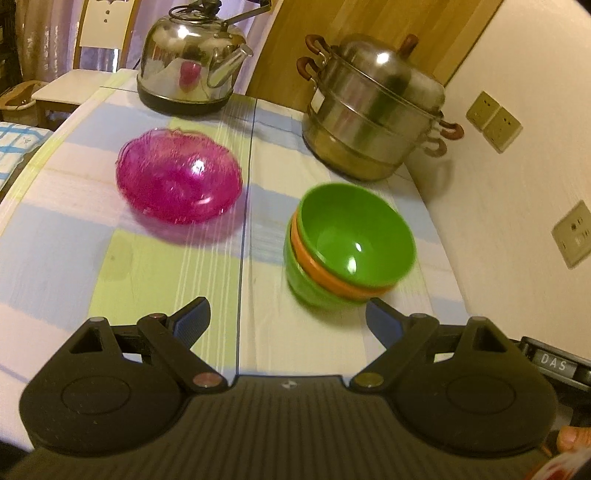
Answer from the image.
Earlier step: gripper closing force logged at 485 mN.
Operator: Checking: how far is pixel <498, 148> from my camera right now, in cm? Return JSON.
Robot: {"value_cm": 45.9}
Operator: What's the depth to pixel <358, 364>, in cm? Return JSON.
Robot: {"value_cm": 32.5}
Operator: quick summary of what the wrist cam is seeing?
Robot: A gripper over a table with a checked cloth, holding a kettle, a steamer pot, a pink glass-like dish and a stack of bowls.
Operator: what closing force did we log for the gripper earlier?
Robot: The logged closing force was 485 mN.
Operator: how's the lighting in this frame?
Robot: bright and fairly even
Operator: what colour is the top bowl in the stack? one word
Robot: Green
